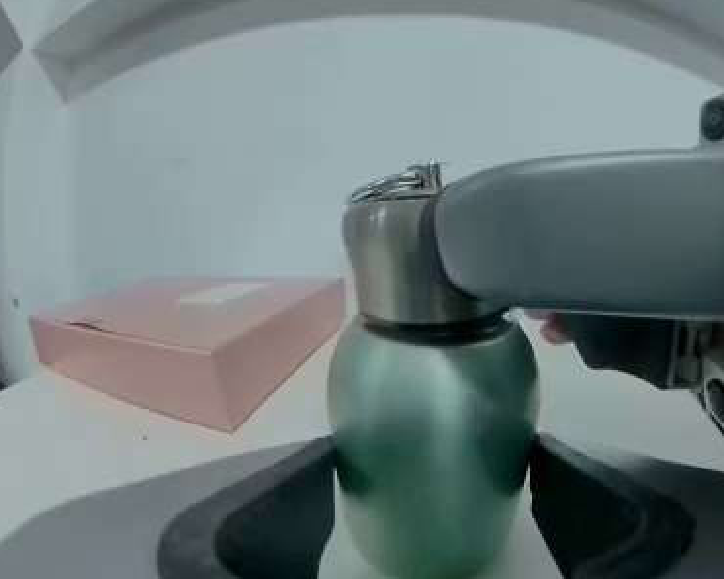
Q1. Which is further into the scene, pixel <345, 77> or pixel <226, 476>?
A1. pixel <345, 77>

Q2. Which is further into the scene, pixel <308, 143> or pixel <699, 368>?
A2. pixel <308, 143>

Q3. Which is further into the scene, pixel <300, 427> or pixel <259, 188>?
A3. pixel <259, 188>

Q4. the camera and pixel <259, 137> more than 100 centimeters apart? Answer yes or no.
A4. no

